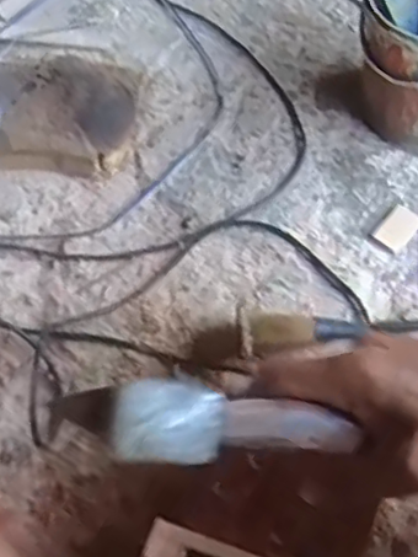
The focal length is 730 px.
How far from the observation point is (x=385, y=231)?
834mm

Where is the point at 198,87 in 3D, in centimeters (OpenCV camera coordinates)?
(-1.4, -26.0, 98.4)

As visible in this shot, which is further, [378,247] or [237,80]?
[237,80]

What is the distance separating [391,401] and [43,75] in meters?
0.781

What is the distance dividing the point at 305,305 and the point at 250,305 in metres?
0.062

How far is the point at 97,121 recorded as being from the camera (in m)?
0.943

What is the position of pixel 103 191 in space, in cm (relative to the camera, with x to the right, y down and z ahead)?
(-12.8, -11.0, 92.4)

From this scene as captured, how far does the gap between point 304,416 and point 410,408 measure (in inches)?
2.01

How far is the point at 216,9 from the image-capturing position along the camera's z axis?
1.036 m

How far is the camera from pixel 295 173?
900 millimetres

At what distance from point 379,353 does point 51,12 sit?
0.885 meters

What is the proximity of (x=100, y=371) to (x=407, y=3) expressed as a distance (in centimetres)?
54.2

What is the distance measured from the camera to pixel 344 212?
859 mm

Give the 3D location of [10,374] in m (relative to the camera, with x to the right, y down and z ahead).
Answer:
(-0.211, 0.100, 0.847)

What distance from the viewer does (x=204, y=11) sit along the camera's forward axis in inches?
40.76

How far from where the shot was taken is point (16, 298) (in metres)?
0.873

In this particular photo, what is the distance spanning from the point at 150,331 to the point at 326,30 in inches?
19.70

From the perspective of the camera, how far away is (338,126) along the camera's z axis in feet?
3.016

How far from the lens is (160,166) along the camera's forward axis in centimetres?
92.6
